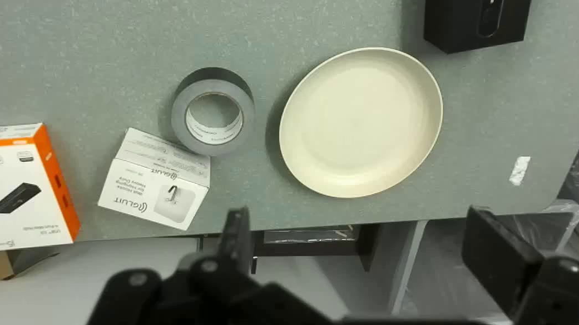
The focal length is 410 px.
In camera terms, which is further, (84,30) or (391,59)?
(391,59)

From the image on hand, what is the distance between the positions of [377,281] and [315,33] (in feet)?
1.939

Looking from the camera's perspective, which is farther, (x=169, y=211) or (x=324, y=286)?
(x=324, y=286)

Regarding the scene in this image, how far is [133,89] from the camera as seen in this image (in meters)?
0.576

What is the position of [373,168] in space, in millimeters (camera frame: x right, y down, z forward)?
(142, 10, 696)

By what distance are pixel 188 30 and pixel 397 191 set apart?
17.49 inches

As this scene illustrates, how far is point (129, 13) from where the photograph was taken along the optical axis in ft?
1.722

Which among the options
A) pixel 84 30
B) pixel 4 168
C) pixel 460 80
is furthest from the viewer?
pixel 460 80

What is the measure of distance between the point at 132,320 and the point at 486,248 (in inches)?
4.66

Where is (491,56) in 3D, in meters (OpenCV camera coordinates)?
(0.302, -0.158, 0.626)

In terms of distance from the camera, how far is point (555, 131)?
71.6cm

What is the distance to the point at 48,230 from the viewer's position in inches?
24.79

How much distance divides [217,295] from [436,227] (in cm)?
113.4

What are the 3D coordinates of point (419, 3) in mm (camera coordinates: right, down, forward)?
(178, -218, 571)

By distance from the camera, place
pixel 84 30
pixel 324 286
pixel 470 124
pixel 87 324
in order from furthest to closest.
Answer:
1. pixel 324 286
2. pixel 470 124
3. pixel 84 30
4. pixel 87 324

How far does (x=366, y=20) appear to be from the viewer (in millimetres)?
574

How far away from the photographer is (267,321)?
3.37 inches

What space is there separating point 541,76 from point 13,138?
0.785m

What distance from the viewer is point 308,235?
87.7 cm

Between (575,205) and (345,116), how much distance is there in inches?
25.23

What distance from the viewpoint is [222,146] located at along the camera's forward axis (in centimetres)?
58.6

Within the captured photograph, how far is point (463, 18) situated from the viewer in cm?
51.5

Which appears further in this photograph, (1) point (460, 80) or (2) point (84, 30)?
(1) point (460, 80)
